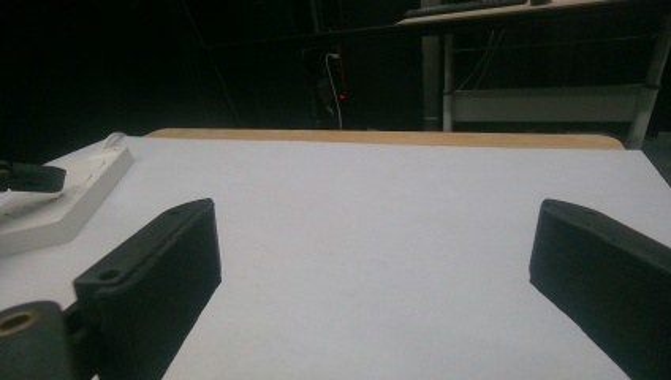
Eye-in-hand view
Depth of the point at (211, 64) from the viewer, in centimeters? 151.6
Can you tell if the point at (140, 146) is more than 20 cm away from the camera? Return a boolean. true
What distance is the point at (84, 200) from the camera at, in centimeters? 36.5
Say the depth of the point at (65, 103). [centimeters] 100.2
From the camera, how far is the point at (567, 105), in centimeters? 150.8
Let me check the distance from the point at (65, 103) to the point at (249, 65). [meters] 0.768
